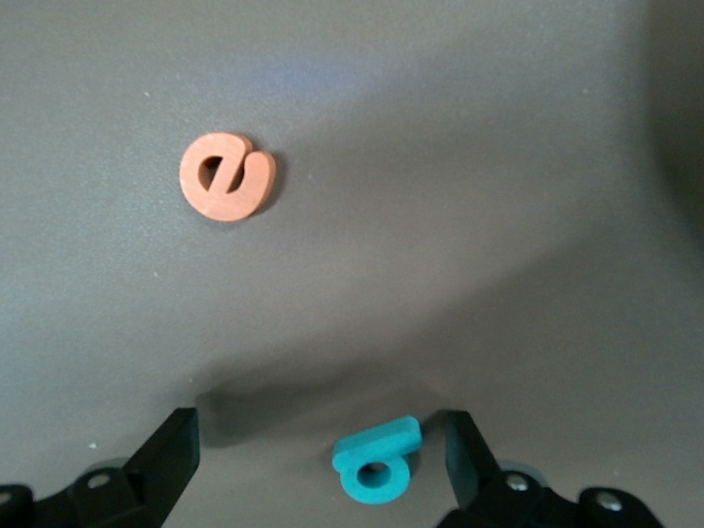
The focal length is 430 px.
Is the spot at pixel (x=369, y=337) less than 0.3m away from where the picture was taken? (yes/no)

Yes

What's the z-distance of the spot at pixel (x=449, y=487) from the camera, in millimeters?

Approx. 154mm

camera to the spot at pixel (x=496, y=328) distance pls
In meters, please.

Approx. 0.139m

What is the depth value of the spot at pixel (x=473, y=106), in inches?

Approx. 4.9in

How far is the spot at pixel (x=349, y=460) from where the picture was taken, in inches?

Approx. 5.7in

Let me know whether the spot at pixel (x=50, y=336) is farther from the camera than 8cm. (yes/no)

Yes

